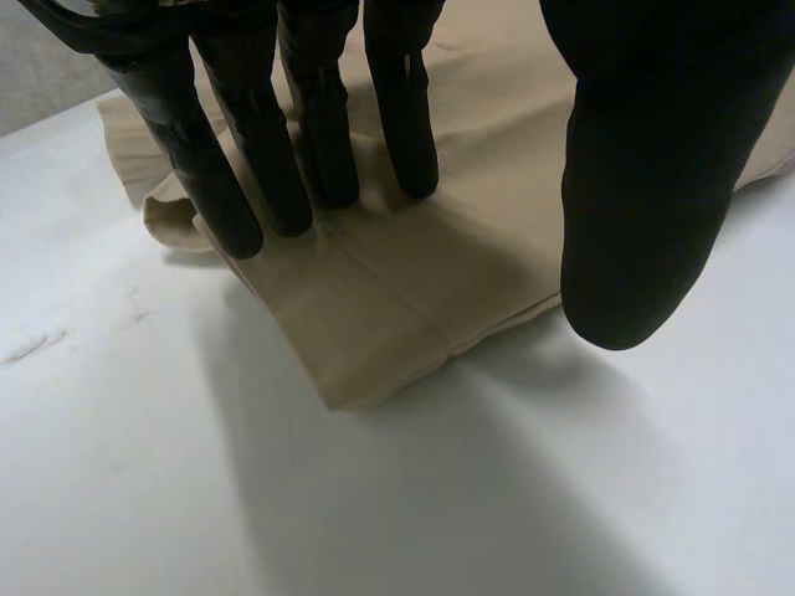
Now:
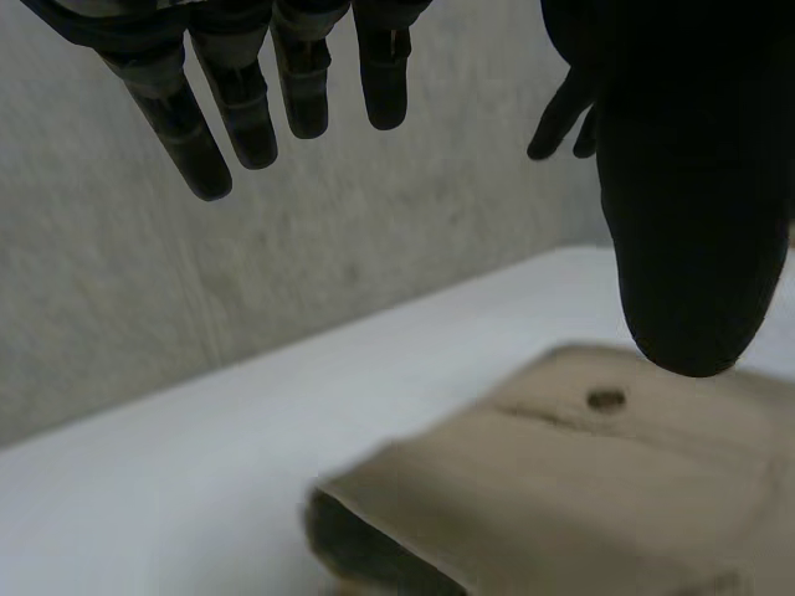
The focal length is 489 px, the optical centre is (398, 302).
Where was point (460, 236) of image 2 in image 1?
out of view
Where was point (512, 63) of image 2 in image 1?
out of view
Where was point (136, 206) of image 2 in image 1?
out of view
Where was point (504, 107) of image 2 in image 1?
out of view
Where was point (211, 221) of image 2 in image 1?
out of view
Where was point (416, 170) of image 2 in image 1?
out of view
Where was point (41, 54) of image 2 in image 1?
out of view
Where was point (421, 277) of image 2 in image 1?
out of view
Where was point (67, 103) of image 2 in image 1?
out of view
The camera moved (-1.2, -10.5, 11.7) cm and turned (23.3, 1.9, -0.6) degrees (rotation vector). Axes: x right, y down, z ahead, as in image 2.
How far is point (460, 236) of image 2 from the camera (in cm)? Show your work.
In image 1: out of view, so can't triangulate
Estimated depth ≈ 80.6 cm
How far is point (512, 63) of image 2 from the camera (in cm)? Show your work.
In image 1: out of view, so can't triangulate
Estimated depth ≈ 80.0 cm
